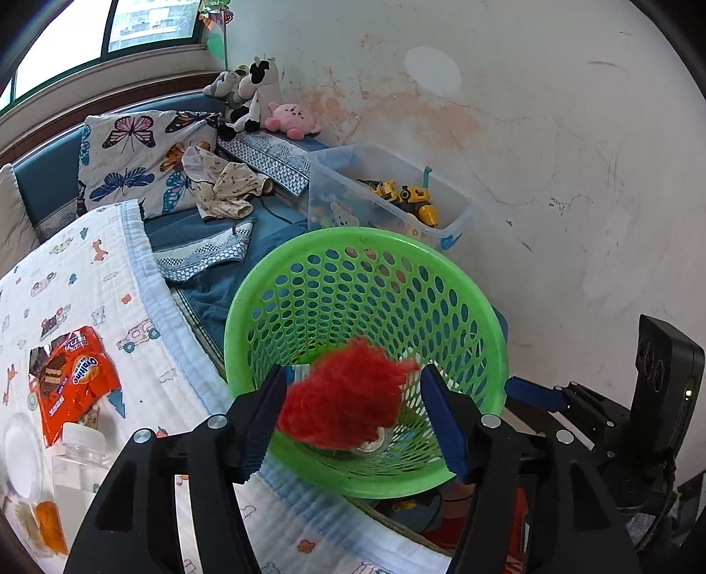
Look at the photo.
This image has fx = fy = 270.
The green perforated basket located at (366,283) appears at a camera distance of 36 cm.
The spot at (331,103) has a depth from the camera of 83 cm.
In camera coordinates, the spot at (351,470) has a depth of 18 cm.
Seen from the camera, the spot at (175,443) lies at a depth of 6 cm.
